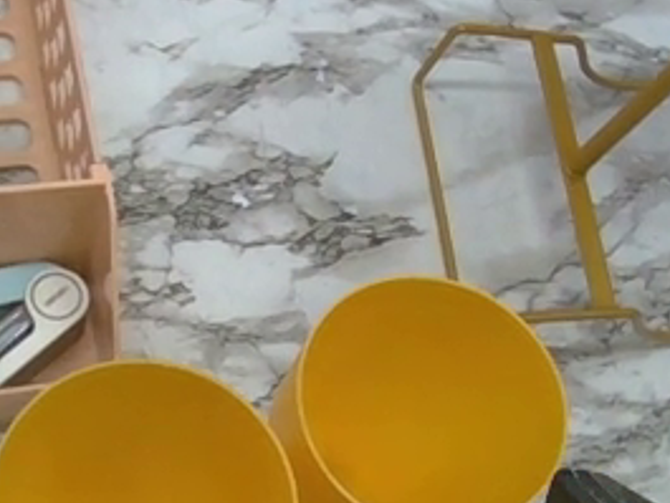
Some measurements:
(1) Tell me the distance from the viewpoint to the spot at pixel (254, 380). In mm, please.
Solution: 486
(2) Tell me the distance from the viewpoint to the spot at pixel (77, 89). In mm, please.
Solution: 429
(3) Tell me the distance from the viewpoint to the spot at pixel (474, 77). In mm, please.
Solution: 599
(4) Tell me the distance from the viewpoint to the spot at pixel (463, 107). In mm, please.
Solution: 588
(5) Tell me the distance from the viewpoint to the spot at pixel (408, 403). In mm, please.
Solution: 378
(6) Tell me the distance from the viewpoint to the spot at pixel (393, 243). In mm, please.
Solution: 539
